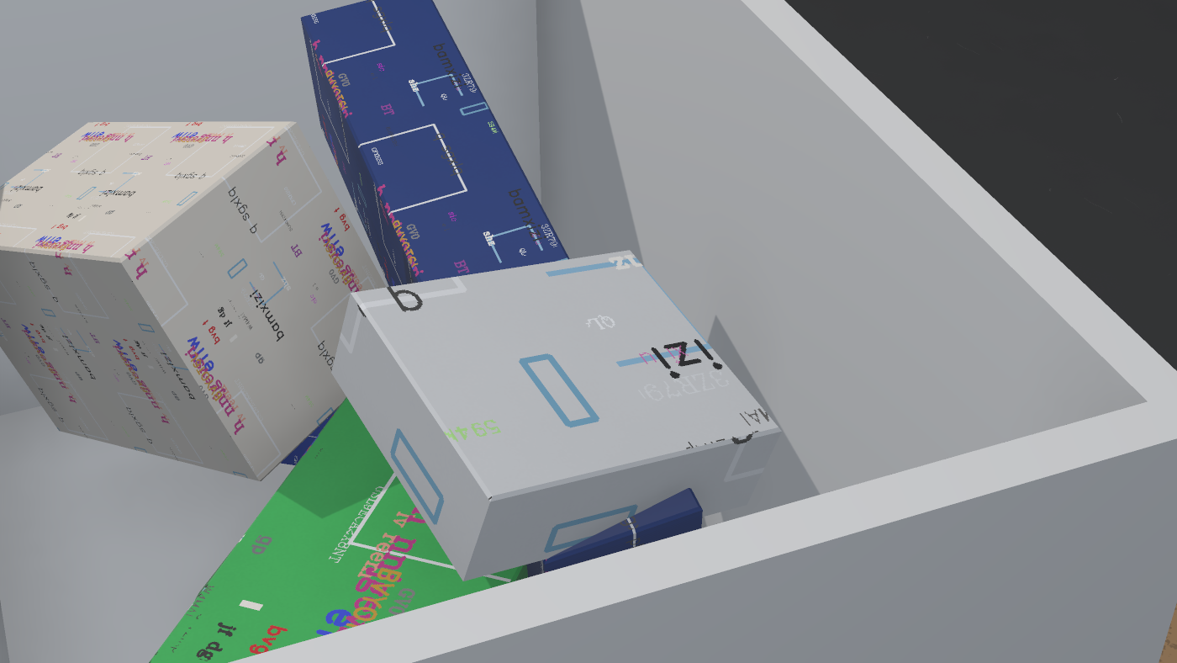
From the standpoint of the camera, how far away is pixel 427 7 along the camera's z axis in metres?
0.516

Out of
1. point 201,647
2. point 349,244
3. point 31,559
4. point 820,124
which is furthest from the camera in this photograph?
point 31,559

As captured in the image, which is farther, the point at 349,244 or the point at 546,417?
the point at 349,244

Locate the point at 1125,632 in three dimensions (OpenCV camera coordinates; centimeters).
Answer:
(11.3, 6.3, 35.4)

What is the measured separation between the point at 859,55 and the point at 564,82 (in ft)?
1.015

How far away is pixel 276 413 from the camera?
455 mm

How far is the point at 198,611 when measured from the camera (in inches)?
15.43

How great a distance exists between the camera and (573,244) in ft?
2.193

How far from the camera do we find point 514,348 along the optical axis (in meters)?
0.400

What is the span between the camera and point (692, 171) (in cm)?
53.0

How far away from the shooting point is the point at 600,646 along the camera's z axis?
29.3 cm

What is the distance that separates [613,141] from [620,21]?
1.98 inches

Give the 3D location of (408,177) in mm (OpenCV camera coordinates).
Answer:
(-50, -43, 469)

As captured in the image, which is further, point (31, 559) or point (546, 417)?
point (31, 559)

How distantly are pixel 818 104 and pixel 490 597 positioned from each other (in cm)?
19.5

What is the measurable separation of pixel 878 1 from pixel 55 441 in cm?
52.5

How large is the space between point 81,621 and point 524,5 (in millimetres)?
276

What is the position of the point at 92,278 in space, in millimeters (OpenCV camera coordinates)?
(-128, -14, 435)

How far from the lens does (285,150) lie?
0.450 metres

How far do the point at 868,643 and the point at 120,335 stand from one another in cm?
22.6

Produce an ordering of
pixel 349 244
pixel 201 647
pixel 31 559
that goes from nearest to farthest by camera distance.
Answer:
1. pixel 201 647
2. pixel 349 244
3. pixel 31 559

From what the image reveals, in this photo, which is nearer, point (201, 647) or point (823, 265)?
point (201, 647)

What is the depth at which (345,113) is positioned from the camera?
1.595 ft
